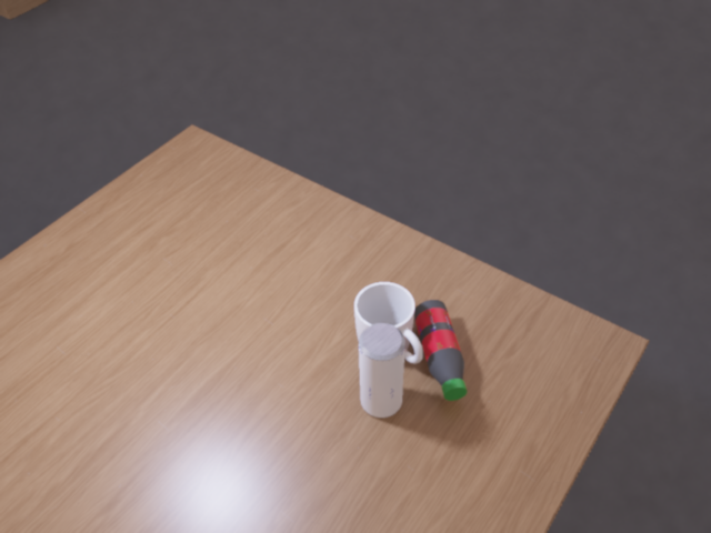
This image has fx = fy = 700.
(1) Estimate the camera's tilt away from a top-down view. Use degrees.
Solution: 42 deg
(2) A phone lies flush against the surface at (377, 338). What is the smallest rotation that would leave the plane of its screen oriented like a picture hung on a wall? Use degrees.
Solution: 90 deg
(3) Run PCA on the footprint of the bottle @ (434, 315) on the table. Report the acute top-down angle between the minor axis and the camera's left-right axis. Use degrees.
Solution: 8 deg
